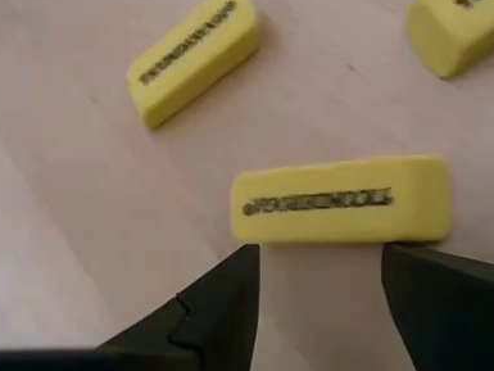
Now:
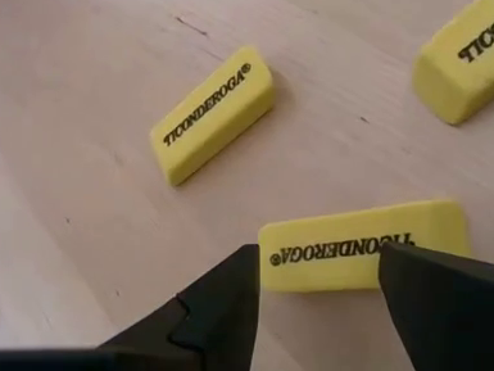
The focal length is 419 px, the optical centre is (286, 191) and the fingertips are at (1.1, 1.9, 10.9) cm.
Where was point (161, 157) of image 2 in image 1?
[136, 97]
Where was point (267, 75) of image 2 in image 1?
[252, 14]
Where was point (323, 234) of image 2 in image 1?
[300, 185]
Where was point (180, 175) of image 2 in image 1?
[156, 117]
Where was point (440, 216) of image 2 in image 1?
[424, 173]
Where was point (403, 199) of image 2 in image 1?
[385, 153]
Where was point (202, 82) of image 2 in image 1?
[183, 19]
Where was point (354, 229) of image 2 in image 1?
[332, 181]
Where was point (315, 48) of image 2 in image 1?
out of view
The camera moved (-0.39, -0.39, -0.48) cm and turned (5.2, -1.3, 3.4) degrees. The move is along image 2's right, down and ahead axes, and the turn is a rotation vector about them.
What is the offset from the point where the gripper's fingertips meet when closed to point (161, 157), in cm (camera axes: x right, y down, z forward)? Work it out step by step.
Same point in image 1: (136, 97)
Lens distortion: small
Without the rotation = (136, 97) rotated by (-5.2, 1.3, -3.4) degrees = (145, 145)
Shift in x = 145 - 161 = -16 px
Pixels from centre = 145 - 286 = -141 px
Depth = (focal length * move right - pixels from centre * move ahead) / shift = (419 * (-0.39) - (-141) * (-0.48)) / (-16) = (-163.41 - 67.68) / (-16) = -231.09 / (-16) = 14.4 cm
Right of the camera = (x - centre x) * depth / focal length = (161 - 286) * 14.4 / 419 = -4.3 cm
Down from the camera = (y - centre y) * depth / focal length = (157 - 191) * 14.4 / 419 = -1.2 cm
Offset = (right, down, depth) - fingertips = (-4.3, -1.2, 14.4) - (1.1, 1.9, 10.9) = (-5.4, -3.1, 3.5) cm
Is that point where the fingertips would close? no
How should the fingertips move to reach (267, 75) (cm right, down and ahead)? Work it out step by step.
Same point in image 1: (252, 14)
Lens distortion: small
Without the rotation = (252, 14) rotated by (-5.2, 1.3, -3.4) degrees = (254, 59)
Shift in y = 59 - 75 = -16 px
Pixels from centre = 59 - 191 = -132 px
Depth = (focal length * move down - pixels from centre * move ahead) / shift = (419 * (-0.39) - (-132) * (-0.48)) / (-16) = (-163.41 - 63.36) / (-16) = -226.77 / (-16) = 14.2 cm
Right of the camera = (x - centre x) * depth / focal length = (267 - 286) * 14.2 / 419 = -0.6 cm
Down from the camera = (y - centre y) * depth / focal length = (75 - 191) * 14.2 / 419 = -3.9 cm
Offset = (right, down, depth) - fingertips = (-0.6, -3.9, 14.2) - (1.1, 1.9, 10.9) = (-1.7, -5.8, 3.3) cm
Is that point where the fingertips would close? no
